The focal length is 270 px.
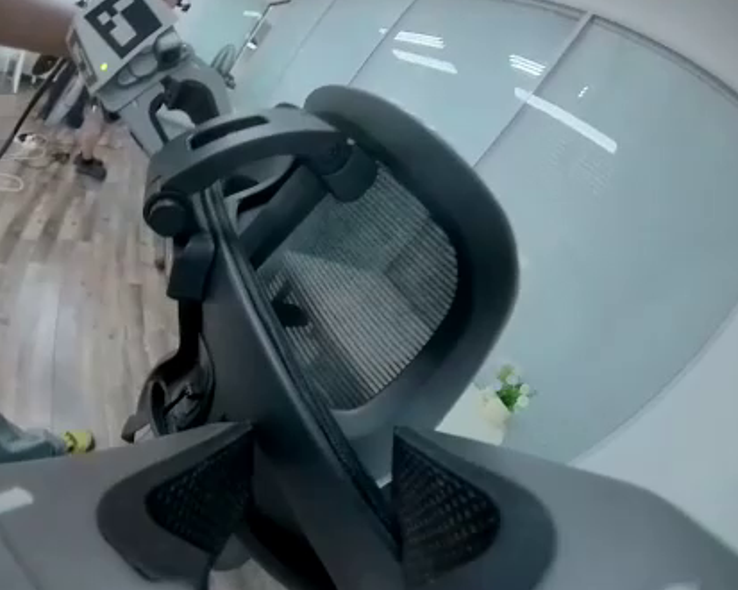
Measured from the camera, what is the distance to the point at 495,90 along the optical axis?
0.98 m

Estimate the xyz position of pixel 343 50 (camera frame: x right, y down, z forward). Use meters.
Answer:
(-0.115, -1.725, 1.534)

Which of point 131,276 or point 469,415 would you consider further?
point 131,276

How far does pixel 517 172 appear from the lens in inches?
37.28

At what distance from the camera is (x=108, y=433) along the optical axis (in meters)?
0.59

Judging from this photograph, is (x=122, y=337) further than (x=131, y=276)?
No

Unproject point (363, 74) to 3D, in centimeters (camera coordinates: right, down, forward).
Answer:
(1.0, -137.2, 142.4)

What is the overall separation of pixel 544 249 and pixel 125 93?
1.11m

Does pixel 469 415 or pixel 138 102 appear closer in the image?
pixel 138 102

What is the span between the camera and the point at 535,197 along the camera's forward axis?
35.85 inches

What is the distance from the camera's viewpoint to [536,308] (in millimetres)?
895

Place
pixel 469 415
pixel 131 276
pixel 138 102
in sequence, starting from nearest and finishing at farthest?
pixel 138 102
pixel 469 415
pixel 131 276

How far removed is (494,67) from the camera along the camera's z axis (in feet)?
3.22

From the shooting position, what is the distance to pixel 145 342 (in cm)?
91.4

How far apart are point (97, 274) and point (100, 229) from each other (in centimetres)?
40.1

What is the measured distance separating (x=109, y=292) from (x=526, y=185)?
1829mm

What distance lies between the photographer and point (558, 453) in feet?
2.59

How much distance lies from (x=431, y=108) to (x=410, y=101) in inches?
5.76

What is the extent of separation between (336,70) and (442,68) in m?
0.85

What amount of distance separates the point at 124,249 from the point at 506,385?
1885 millimetres

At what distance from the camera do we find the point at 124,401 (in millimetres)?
698

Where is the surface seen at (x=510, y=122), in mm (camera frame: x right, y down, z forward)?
(590, -689, 957)

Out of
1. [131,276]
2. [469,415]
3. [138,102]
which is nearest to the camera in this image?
[138,102]
